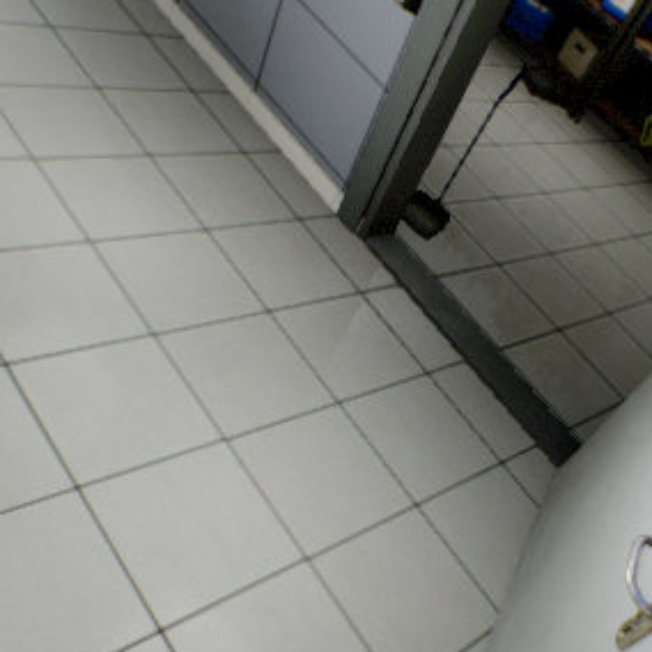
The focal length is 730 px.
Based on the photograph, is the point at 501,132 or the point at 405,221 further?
the point at 501,132

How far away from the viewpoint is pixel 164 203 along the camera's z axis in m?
3.31

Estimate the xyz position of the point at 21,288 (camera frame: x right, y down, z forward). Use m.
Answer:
(-1.02, -0.11, 2.68)

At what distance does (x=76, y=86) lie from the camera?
3706 mm

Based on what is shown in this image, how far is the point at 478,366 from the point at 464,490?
0.71 m

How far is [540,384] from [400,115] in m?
1.34

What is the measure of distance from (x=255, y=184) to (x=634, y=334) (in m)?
2.18

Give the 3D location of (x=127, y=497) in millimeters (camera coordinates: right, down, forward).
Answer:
(-581, 522, 2213)

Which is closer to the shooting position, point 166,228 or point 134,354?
point 134,354

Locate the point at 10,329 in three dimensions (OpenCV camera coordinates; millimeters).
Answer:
(-1008, 33, 2533)

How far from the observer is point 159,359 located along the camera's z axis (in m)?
2.65

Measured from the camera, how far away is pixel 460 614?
228cm

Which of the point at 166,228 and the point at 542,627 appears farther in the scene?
the point at 166,228

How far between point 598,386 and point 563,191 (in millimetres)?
1899

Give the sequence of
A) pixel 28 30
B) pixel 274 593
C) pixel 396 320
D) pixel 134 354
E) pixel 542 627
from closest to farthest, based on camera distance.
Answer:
pixel 542 627 < pixel 274 593 < pixel 134 354 < pixel 396 320 < pixel 28 30

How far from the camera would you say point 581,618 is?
1.61 metres

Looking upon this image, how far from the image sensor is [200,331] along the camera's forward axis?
2823 mm

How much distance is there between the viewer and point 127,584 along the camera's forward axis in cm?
201

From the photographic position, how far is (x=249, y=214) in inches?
136

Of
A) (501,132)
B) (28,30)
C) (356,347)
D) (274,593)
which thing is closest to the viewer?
(274,593)

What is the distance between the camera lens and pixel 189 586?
6.77ft

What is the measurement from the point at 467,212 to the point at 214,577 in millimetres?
2777

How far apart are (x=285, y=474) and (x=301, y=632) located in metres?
0.56
